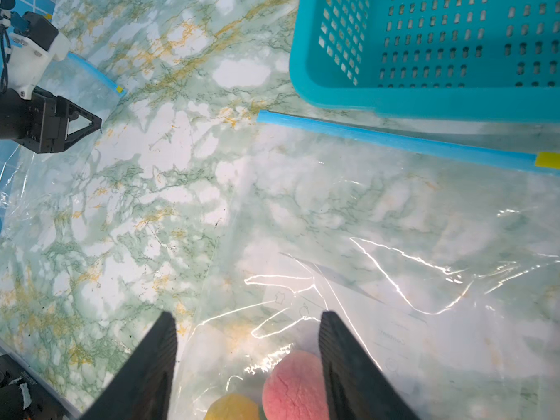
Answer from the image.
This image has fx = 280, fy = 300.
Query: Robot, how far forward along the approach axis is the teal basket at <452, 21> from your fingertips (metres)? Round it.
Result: 0.21 m
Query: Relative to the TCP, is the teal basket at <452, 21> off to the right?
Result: yes
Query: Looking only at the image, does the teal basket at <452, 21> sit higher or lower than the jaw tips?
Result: higher
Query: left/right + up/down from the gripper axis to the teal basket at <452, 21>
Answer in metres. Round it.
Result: right by 0.19 m / up by 0.09 m
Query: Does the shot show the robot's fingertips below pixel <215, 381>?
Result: no
